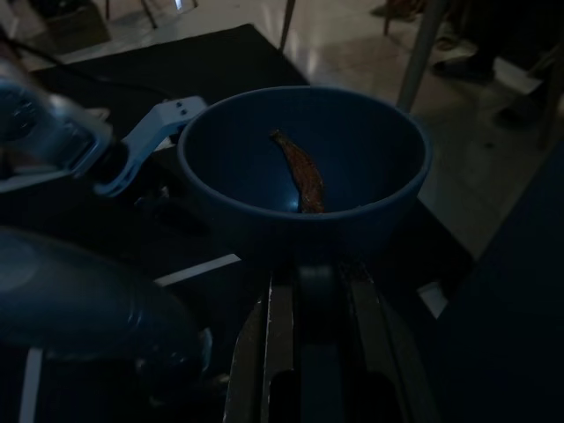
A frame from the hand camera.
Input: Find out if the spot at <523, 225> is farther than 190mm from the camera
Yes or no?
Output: Yes
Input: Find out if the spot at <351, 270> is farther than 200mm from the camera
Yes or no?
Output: No
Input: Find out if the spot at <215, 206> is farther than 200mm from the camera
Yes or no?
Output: No
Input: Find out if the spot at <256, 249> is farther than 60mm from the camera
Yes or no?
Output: Yes
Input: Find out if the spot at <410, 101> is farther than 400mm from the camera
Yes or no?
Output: Yes
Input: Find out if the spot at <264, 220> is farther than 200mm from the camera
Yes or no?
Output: No
